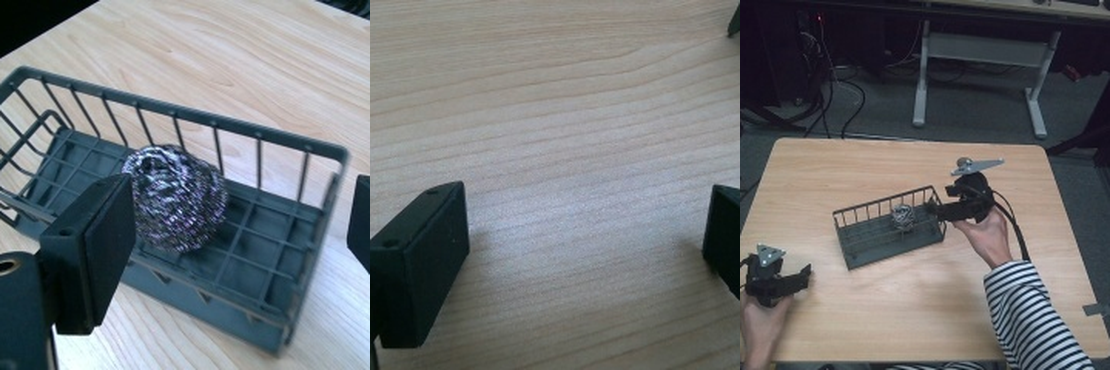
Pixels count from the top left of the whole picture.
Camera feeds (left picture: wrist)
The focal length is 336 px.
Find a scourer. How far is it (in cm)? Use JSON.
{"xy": [176, 197], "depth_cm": 17.0}
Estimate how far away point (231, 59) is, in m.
0.373
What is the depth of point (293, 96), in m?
0.331
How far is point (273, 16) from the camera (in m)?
0.406
